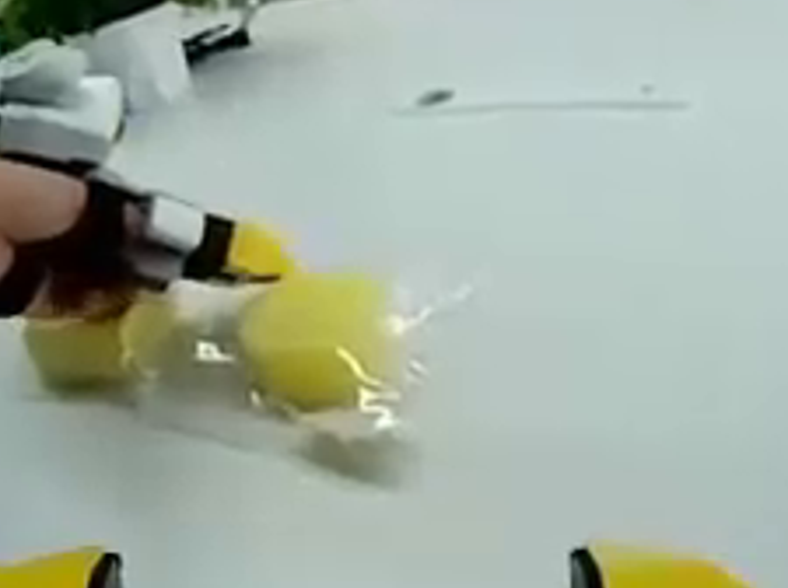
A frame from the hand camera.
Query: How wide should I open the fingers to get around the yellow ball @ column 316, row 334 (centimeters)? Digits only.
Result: 7.9
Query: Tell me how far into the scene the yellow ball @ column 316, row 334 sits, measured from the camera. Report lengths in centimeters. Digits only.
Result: 36.6
